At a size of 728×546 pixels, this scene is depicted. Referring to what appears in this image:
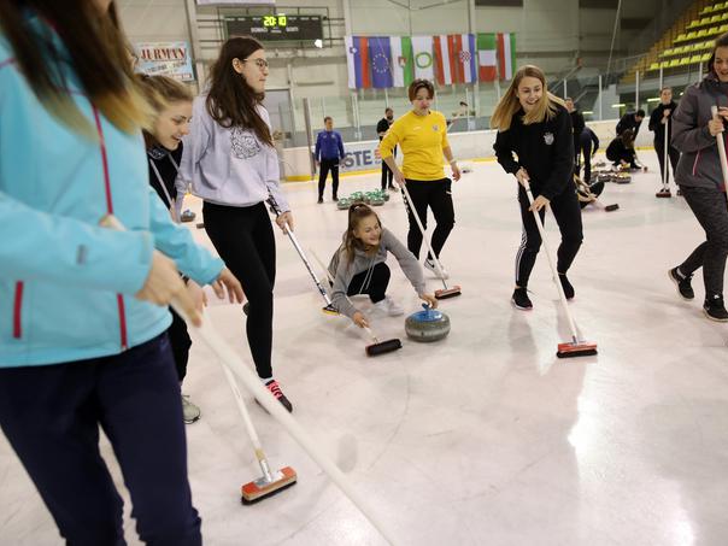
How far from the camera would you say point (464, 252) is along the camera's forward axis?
503 cm

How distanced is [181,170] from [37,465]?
62.2 inches

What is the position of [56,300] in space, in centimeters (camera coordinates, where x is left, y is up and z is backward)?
(45, -4, -83)

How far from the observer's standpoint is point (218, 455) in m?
2.15

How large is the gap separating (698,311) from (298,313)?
7.86ft

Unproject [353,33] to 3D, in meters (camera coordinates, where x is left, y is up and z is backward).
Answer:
(0.30, 7.10, -16.85)

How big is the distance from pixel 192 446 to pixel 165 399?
1.38m

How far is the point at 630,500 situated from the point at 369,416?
3.34 feet

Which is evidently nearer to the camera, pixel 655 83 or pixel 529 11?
pixel 655 83

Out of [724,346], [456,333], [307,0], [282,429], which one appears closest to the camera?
[282,429]

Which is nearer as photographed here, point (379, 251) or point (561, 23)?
point (379, 251)

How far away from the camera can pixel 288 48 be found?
16322 mm

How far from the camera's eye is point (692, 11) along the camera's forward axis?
19022mm

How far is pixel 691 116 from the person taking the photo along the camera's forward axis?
2875mm

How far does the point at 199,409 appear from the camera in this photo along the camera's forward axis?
2.50m

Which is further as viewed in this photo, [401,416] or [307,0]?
[307,0]

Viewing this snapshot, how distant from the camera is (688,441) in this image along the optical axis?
1.97 metres

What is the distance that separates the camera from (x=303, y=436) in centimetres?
109

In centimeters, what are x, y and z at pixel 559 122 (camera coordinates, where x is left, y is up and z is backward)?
(-109, 84, -316)

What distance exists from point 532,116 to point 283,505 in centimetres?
242

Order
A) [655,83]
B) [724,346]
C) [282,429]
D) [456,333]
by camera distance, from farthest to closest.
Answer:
1. [655,83]
2. [456,333]
3. [724,346]
4. [282,429]

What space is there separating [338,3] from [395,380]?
16.5 m

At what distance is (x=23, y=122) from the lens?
749mm
